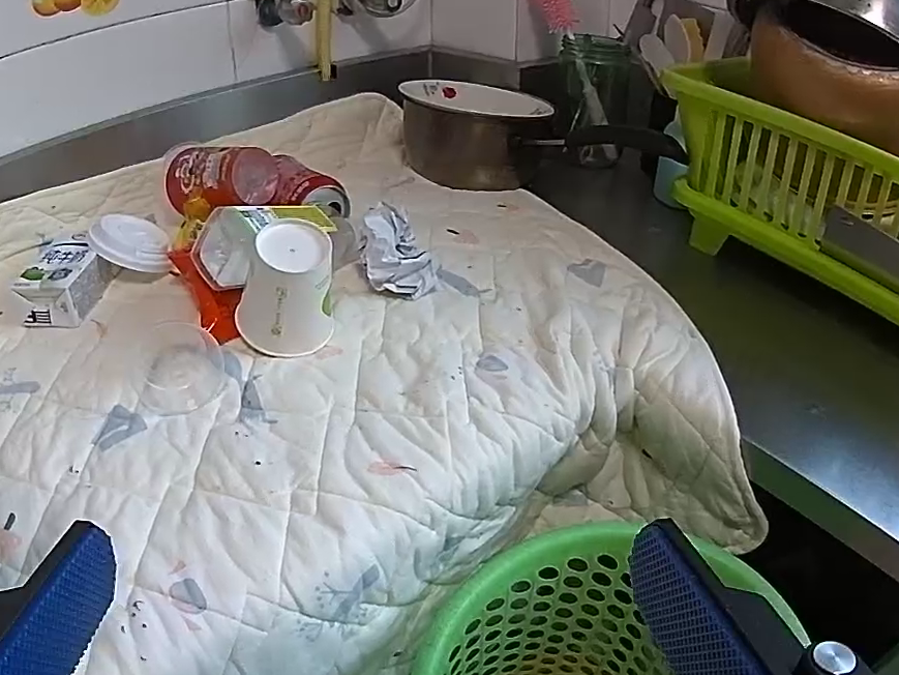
Q1. Hey, how wide's the white cup (centimeters)?
A1. 6.0

Q2. What length does the white cup have (centimeters)?
A2. 9.7

Q3. Quick one: depth of the small carton @ (66, 281) (centimeters)?
A3. 49.4

Q4. How far are the green dish rack @ (768, 173) and the white cup @ (285, 313) from each other (centimeters)?
A4. 44.8

Q5. If I'm looking through this camera, how far away is the white cup (centimeters)?
A5. 43.4

